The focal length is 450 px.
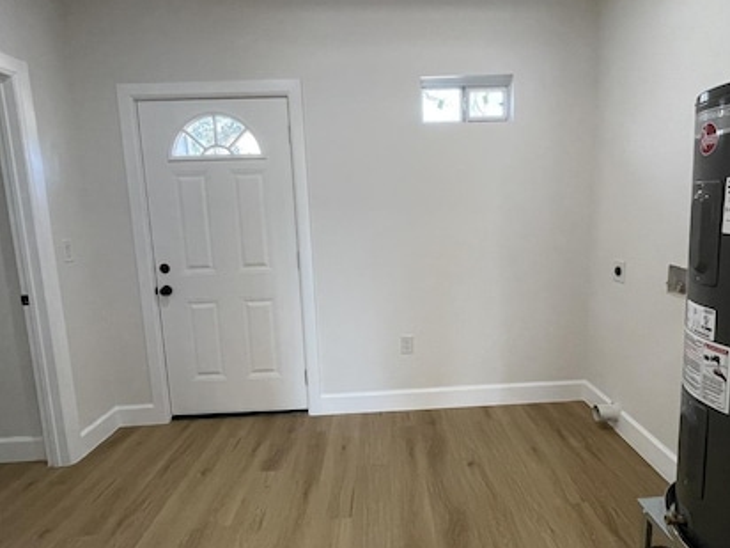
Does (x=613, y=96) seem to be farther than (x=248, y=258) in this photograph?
No

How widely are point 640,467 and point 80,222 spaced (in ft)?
10.6

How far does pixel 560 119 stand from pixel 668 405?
1657 millimetres

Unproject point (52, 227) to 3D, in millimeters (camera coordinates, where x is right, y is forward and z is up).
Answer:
(-1579, 2492, 239)

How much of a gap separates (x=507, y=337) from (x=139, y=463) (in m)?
2.18

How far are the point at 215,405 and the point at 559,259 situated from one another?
2341mm

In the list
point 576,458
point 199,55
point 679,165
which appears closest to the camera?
point 679,165

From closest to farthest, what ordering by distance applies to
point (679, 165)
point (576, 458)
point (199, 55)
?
point (679, 165), point (576, 458), point (199, 55)

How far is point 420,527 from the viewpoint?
1830 millimetres

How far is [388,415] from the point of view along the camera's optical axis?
282 centimetres

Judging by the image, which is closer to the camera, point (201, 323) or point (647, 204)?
point (647, 204)

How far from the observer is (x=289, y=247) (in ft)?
9.15

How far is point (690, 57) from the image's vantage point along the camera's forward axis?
1.71m

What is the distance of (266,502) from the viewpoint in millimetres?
2093

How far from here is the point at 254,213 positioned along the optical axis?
2.77m

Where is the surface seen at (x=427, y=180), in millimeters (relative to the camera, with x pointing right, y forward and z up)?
(392, 2657, 563)

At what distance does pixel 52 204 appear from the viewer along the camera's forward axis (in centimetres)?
250

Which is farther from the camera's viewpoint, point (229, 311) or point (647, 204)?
point (229, 311)

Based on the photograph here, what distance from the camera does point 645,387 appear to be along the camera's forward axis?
83.1 inches

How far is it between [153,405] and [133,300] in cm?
66

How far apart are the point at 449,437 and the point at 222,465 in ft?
3.97

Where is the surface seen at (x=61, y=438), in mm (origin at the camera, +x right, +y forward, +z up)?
(-1562, 2549, -858)

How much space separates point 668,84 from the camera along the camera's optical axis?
6.06 ft
